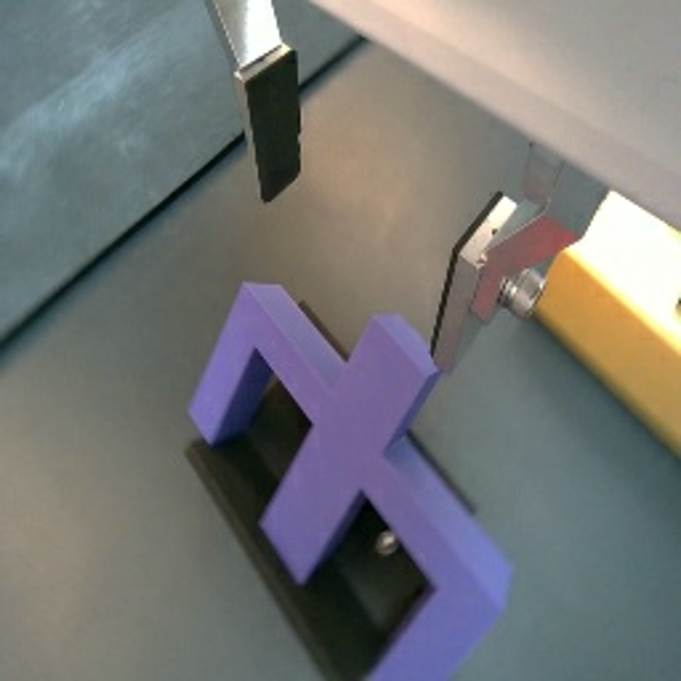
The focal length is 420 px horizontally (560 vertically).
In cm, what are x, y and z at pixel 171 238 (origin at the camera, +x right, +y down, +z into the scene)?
(-12.1, -5.7, 31.0)

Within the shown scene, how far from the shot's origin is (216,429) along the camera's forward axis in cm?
22.0

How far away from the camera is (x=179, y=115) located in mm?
311

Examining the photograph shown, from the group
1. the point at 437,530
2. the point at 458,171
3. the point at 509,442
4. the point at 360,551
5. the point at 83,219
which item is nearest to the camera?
the point at 437,530

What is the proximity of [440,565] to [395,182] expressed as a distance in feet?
0.74

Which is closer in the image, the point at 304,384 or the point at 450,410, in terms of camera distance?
the point at 304,384

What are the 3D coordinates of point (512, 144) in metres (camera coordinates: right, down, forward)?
(0.145, -0.119, 0.334)

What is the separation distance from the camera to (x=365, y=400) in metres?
0.18

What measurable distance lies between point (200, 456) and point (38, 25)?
9.50 inches

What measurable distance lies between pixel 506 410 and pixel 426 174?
0.15 metres

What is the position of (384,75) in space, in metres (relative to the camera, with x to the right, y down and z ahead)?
(0.046, -0.176, 0.366)

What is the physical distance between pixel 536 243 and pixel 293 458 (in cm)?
17.6

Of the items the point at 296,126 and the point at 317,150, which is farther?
the point at 317,150

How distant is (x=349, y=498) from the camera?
18.3cm

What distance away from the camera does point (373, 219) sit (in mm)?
311

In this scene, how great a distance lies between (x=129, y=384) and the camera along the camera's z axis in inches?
10.63

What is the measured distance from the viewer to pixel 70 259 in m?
0.29

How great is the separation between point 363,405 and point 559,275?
14.9cm

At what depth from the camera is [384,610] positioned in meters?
0.21

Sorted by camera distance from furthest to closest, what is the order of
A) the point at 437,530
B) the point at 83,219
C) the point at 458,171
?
1. the point at 458,171
2. the point at 83,219
3. the point at 437,530

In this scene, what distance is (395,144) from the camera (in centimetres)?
33.7

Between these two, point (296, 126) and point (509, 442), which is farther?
point (509, 442)

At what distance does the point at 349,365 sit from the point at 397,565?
0.10 meters
